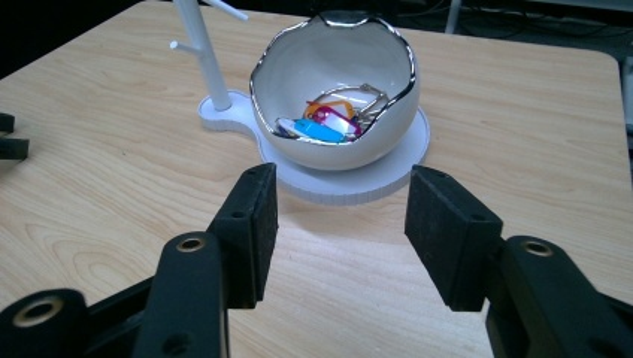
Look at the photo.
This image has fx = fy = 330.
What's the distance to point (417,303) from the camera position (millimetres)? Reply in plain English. Point (417,303) is at a depth of 222 mm.
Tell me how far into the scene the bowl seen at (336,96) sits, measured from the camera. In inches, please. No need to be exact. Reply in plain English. From the viewpoint of this photo, the bowl seen at (336,96) is 13 in away.
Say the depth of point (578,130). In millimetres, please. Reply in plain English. Measured from the camera, point (578,130) is 307 mm away.
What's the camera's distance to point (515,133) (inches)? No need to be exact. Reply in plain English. The camera is separated from point (515,133) by 12 in.
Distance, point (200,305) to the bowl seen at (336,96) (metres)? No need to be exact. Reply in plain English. Measured in 3D, the distance from point (200,305) to the bowl seen at (336,96) is 0.29 m.
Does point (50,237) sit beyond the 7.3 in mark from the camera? yes
